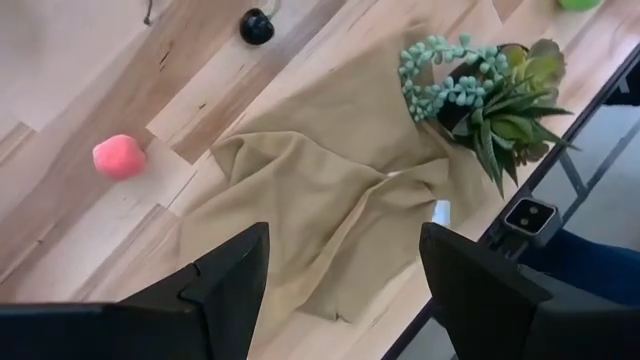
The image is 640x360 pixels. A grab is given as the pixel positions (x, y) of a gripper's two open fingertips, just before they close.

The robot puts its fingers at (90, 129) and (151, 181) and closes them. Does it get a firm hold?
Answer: Yes

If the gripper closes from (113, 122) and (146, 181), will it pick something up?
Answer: Yes

